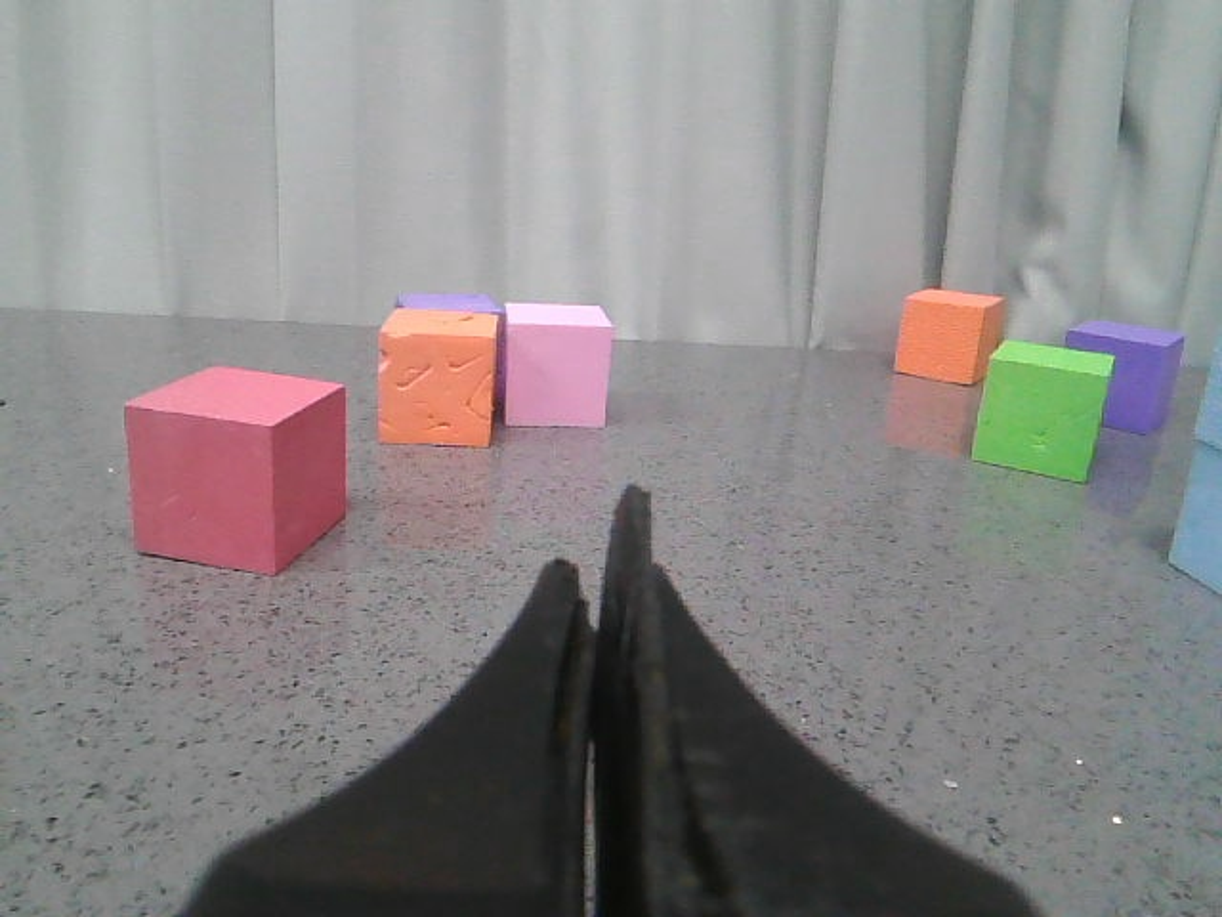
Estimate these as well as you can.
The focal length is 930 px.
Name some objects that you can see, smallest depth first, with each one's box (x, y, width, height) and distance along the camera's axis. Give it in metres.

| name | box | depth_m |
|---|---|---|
| pink cube | [126, 367, 220, 206] | 0.347 |
| orange cube | [378, 309, 120, 138] | 0.494 |
| green cube | [972, 340, 143, 141] | 0.518 |
| pink cube | [504, 304, 109, 124] | 0.539 |
| purple cube | [395, 292, 111, 115] | 0.582 |
| purple cube | [1065, 321, 119, 113] | 0.604 |
| orange cube | [895, 288, 109, 98] | 0.710 |
| white curtain | [0, 0, 1222, 363] | 0.758 |

